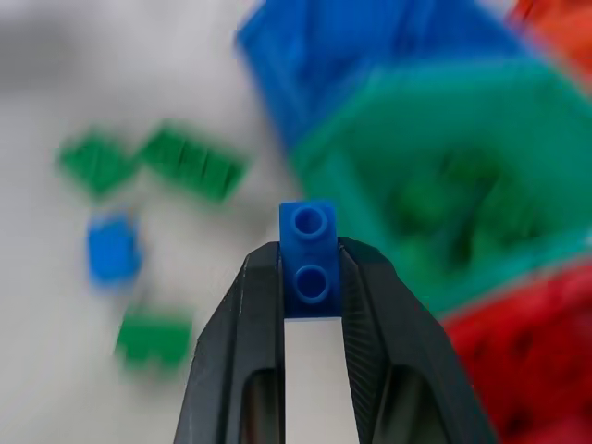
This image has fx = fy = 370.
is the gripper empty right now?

no, it's holding something

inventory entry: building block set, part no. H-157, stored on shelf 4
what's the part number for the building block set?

it's H-157

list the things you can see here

gripper fingers, blue and green blocks, and blue, green and red bins.

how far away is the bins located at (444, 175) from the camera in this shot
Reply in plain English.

Roughly 251 mm.

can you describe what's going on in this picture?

a dark two-fingered gripper is holding a little blue block above a pale surface, with blurry green and blue blocks and colourful bins in the background.

